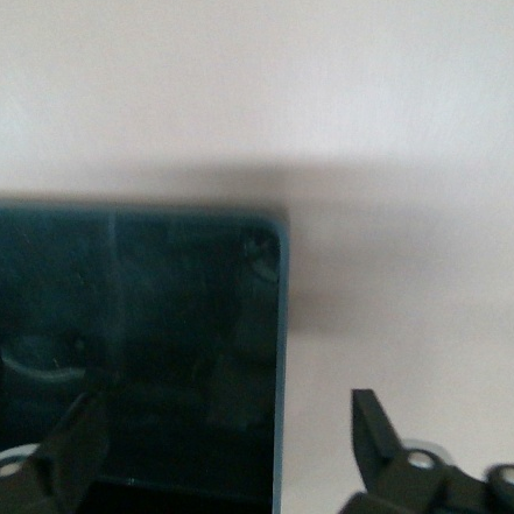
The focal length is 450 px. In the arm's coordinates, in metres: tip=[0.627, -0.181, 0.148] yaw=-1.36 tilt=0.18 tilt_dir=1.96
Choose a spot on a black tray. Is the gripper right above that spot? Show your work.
Black tray: pixel (176, 340)
Spot straight below the gripper: (279, 293)
Offset right in the picture ≈ -0.075 m
Offset up in the picture ≈ -0.038 m
Picture right, in the arm's axes = (cos(yaw), sin(yaw)) = (cos(-1.36), sin(-1.36)) = (0.209, -0.978)
Picture up, in the arm's axes = (-sin(yaw), cos(yaw)) = (0.978, 0.209)
Move = offset right * picture right + offset up * picture up = -0.075 * (0.209, -0.978) + (-0.038) * (0.978, 0.209) = (-0.053, 0.065) m
Goal = tip + move = (0.627, -0.181) + (-0.053, 0.065) = (0.574, -0.116) m
Length of the move = sqrt((-0.053)^2 + 0.065^2) = 0.084 m
Lined up (within 0.02 m)? 0.084 >= 0.02, so no
